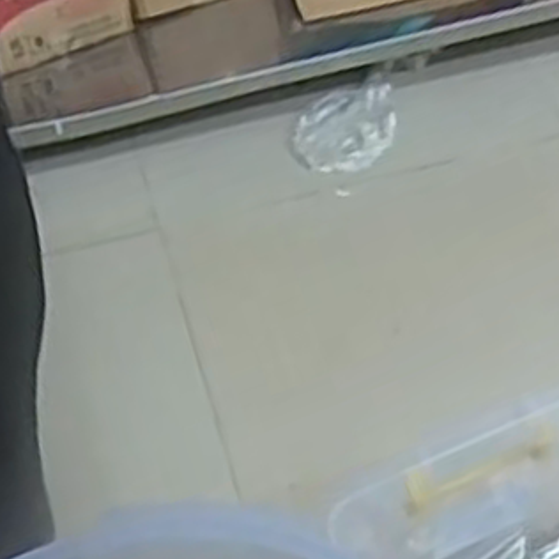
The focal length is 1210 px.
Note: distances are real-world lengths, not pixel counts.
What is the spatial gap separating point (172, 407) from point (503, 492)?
0.434 meters

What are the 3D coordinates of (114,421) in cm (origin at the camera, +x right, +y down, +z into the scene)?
(-20.1, 17.2, 150.3)

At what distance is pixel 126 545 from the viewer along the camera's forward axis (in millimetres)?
454

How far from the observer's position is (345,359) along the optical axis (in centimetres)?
151.2

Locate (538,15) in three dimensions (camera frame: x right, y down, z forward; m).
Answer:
(0.424, -0.433, 1.949)

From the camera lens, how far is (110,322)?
1612 mm

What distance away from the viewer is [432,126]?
1863mm

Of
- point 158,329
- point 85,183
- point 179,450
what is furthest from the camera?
point 85,183

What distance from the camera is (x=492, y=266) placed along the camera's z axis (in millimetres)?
1598

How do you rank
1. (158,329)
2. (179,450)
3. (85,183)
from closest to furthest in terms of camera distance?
(179,450) < (158,329) < (85,183)

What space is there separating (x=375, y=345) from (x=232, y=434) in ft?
0.741

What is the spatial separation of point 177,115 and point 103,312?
1.081ft

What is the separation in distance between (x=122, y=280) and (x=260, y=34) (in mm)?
506

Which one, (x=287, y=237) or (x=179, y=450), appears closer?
(x=179, y=450)

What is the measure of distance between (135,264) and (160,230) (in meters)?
0.065

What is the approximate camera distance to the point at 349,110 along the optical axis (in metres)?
1.832

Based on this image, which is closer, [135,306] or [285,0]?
[135,306]

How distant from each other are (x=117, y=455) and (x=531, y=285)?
0.565 meters

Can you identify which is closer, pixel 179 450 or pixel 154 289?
pixel 179 450

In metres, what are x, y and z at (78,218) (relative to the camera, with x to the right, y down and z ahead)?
(-0.288, -0.088, 1.753)

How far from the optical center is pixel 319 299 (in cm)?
159.2

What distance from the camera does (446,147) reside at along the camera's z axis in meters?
1.861

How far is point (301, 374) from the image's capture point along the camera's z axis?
149.4 centimetres
